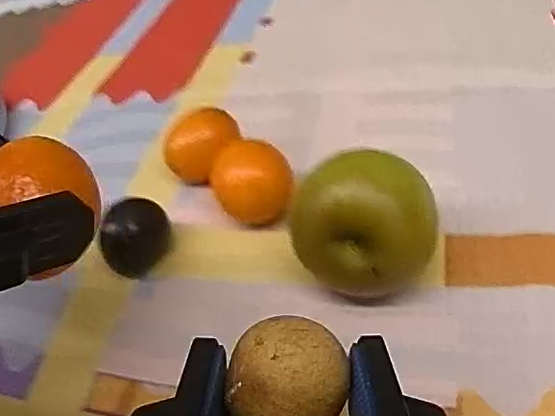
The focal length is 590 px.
> Which way in the image, up or down, should the robot move the small brown fruit seen at [285, 385] to put it at the green apple?
(A) down (B) up
B
> Is a gripper opening of 2.6 inches too small to fit around the green apple?
(A) Yes (B) No
B
> Which way, closer to the camera or farther from it, must the small brown fruit seen at [285, 385] be carried to arrive at the green apple?
(A) farther (B) closer
A
